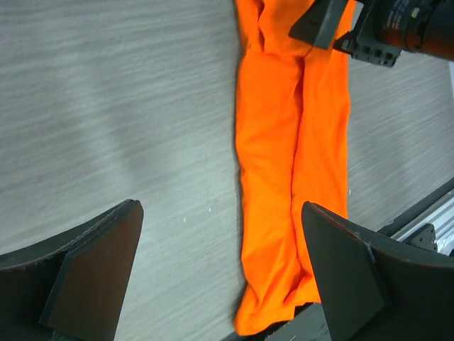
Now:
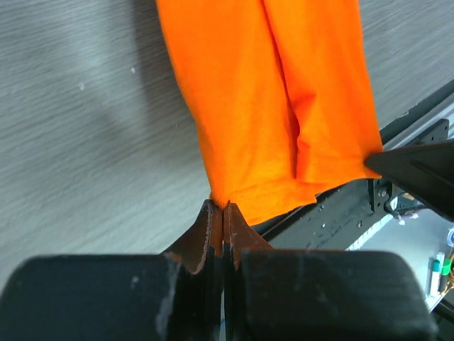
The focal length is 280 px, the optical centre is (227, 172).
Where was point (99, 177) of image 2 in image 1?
[186, 270]
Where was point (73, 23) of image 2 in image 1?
[184, 190]
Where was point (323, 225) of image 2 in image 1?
hidden
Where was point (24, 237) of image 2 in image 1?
[143, 305]
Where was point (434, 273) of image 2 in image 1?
out of view
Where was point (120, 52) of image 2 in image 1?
[204, 201]
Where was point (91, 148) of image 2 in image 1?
[184, 253]
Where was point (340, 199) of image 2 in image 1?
hidden
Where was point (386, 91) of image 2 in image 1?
[372, 207]
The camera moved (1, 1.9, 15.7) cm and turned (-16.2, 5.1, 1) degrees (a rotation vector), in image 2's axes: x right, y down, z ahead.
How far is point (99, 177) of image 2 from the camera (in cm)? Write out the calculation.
Same point in image 1: (186, 270)
Lens distortion: small
Corrected for the turn = (186, 270) rotated by (16.2, -5.1, -1) degrees = (164, 189)
Shift in x = 164 − 99 = 65 px
Pixels from centre = 164 − 227 = -63 px
Depth = (focal length × move right − pixels from centre × move ahead) / shift = (280 × 1 − (-63) × 15.7) / 65 = (280 − (-989.1)) / 65 = 1269.1 / 65 = 19.5 cm
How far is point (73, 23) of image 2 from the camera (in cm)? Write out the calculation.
Same point in image 1: (184, 190)
Lens distortion: small
Corrected for the turn = (184, 190) rotated by (16.2, -5.1, -1) degrees = (156, 110)
Shift in y = 110 − 23 = 87 px
Pixels from centre = 110 − 172 = -62 px
Depth = (focal length × move down − pixels from centre × move ahead) / shift = (280 × 1.9 − (-62) × 15.7) / 87 = (532 − (-973.4)) / 87 = 1505.4 / 87 = 17.3 cm
